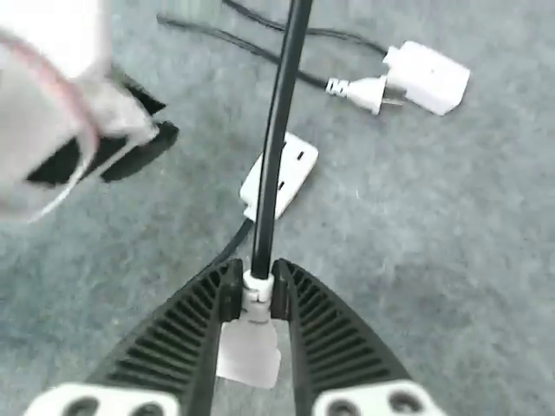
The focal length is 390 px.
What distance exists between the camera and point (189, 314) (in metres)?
0.10

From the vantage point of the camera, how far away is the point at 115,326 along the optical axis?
229 mm

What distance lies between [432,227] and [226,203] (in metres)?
0.13

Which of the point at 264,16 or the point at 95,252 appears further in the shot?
the point at 264,16

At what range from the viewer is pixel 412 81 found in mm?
259

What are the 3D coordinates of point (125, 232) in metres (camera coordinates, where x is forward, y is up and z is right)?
(0.241, -0.017, -0.091)

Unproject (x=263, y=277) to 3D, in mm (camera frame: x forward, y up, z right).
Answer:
(123, -23, -3)

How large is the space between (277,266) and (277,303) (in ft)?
0.04

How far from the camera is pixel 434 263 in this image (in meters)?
0.25

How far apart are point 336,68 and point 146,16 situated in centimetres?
13.8

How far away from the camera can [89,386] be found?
7.4cm

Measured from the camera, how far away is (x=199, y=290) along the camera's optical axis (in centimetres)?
11.0

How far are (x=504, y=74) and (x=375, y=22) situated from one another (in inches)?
3.88

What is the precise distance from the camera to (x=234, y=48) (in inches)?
10.85

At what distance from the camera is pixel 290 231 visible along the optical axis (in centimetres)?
24.8

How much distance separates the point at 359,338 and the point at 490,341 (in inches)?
7.48

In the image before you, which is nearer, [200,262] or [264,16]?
[200,262]

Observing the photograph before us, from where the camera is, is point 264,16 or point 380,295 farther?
point 264,16

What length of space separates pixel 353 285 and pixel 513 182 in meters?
0.13

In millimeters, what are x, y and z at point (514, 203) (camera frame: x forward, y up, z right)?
(260, 1, 158)

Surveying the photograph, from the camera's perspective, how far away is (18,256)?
23.4cm
